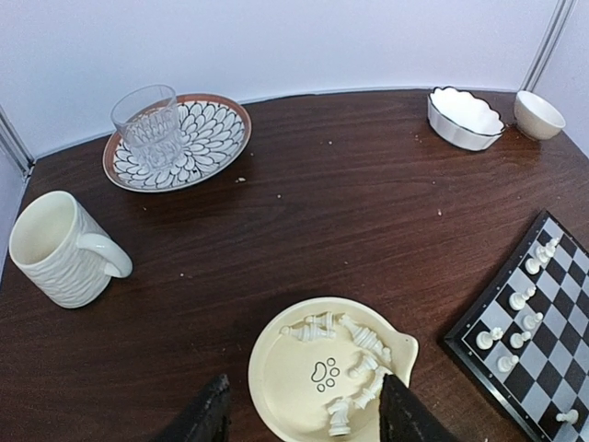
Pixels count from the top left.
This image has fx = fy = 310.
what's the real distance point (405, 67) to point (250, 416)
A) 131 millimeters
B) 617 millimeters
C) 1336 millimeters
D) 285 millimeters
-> B) 617 millimeters
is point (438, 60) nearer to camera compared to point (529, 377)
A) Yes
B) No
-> B) No
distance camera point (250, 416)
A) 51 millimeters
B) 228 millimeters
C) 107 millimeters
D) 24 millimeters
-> B) 228 millimeters
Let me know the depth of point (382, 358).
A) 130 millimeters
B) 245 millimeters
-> B) 245 millimeters
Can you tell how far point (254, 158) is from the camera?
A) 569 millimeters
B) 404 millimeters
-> B) 404 millimeters
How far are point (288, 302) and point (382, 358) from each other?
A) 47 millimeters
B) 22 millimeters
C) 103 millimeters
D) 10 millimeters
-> C) 103 millimeters
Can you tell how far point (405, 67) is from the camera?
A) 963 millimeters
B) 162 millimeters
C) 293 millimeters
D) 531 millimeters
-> D) 531 millimeters
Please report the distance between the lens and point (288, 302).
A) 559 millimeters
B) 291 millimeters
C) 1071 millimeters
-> B) 291 millimeters
